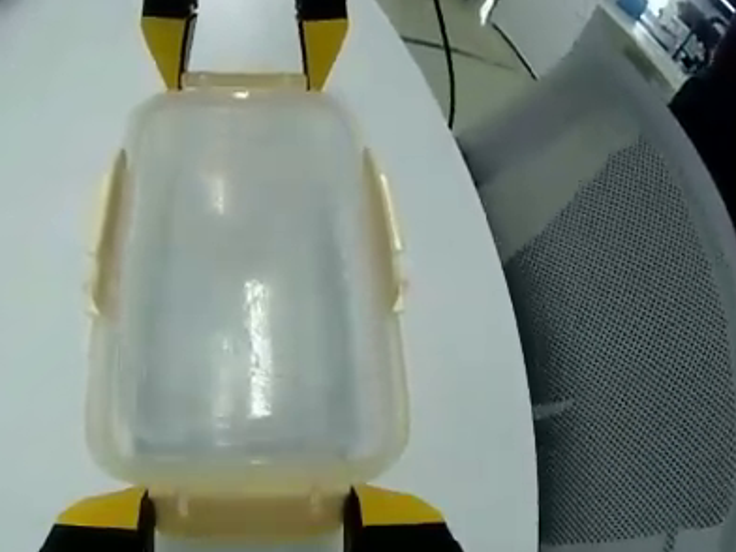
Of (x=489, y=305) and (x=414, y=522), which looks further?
(x=489, y=305)

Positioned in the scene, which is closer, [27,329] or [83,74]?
[27,329]

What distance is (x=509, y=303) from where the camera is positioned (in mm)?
284

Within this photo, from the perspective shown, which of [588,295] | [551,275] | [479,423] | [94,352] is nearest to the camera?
[94,352]

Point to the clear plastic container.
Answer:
[248, 291]

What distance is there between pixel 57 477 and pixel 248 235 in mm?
167

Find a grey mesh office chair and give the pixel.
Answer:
(631, 320)

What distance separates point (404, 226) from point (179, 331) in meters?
0.169

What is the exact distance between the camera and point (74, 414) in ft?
0.515

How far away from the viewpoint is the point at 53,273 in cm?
18.2

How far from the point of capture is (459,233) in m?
0.293

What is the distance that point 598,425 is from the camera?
9.46 inches

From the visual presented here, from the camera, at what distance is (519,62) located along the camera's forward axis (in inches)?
88.95

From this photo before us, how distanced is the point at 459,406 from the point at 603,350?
0.400 feet

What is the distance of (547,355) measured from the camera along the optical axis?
0.949 feet

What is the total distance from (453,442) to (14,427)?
0.843 ft

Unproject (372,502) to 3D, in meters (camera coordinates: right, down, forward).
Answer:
(0.004, 0.061, 0.096)

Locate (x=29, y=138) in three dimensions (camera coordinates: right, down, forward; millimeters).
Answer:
(-251, -117, 211)

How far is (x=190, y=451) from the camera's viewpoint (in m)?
0.149
